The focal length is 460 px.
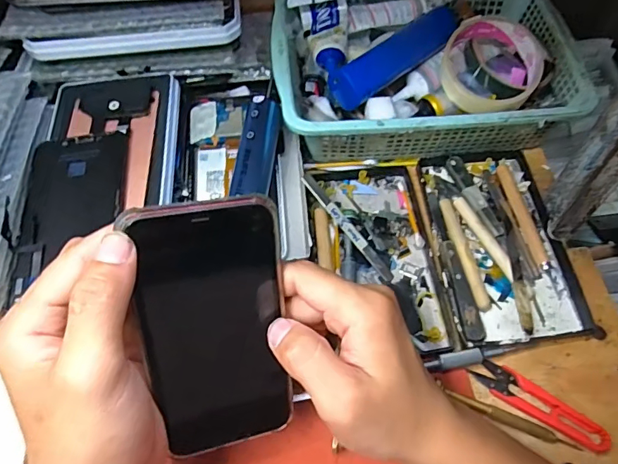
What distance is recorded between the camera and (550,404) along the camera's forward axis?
320mm

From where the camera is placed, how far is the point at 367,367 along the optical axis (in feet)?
0.768

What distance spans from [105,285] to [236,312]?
2.96 inches

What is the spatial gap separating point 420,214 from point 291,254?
0.119 meters

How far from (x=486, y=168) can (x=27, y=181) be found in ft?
1.252

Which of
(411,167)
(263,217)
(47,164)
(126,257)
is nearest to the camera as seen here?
(126,257)

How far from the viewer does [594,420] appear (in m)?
0.316

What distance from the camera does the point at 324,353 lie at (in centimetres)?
23.1

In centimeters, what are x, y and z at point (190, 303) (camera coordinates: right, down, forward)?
(-6.2, 3.8, 25.1)

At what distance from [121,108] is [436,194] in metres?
0.279

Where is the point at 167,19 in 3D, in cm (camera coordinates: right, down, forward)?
(-11.3, -17.2, 38.8)

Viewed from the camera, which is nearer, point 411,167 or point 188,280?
point 188,280

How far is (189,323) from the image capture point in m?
0.255

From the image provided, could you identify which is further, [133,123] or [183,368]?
[133,123]

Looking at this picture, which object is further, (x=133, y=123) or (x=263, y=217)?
(x=133, y=123)

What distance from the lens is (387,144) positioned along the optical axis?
41.2 cm

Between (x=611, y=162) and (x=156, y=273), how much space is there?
303mm

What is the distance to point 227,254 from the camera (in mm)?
248

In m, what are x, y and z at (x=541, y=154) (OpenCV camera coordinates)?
(0.226, -0.075, 0.435)

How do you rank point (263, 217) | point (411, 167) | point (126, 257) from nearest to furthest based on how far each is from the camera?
point (126, 257)
point (263, 217)
point (411, 167)

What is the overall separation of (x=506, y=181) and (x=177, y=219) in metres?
0.302

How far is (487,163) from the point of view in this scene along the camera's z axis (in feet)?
1.397

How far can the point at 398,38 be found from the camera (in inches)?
16.02
